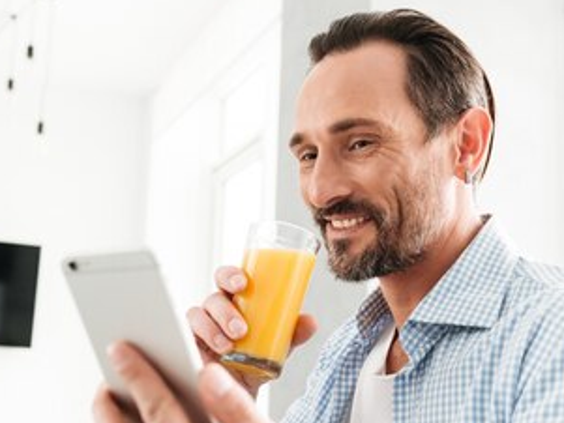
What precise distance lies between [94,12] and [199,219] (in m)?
1.40

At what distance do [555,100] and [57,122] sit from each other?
11.8 ft

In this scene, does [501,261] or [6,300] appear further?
[6,300]

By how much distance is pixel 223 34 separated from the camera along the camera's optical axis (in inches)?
176

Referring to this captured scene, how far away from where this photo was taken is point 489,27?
2970 mm

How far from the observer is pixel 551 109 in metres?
3.02

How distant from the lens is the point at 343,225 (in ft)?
4.11

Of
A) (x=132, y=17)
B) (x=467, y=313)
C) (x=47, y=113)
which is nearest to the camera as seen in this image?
(x=467, y=313)

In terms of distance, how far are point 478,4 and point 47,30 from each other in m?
2.69

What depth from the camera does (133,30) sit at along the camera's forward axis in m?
4.83

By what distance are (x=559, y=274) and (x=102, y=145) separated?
196 inches

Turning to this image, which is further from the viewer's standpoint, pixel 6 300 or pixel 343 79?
pixel 6 300

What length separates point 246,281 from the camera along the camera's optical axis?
115cm

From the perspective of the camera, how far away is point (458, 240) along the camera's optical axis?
132 cm

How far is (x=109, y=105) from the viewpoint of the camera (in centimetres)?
585

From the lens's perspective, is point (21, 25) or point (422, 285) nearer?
point (422, 285)

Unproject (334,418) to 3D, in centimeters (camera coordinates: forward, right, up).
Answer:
(126, 8, -30)

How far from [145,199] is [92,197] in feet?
1.15

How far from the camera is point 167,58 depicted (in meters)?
5.23

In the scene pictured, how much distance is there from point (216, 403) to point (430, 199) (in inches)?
29.0

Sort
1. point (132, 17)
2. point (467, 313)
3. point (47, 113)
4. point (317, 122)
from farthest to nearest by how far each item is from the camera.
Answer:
point (47, 113)
point (132, 17)
point (317, 122)
point (467, 313)

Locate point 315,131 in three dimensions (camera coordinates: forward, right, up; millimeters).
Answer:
(1278, 49, 117)

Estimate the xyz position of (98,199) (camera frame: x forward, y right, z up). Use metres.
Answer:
(5.70, -1.23, 0.08)
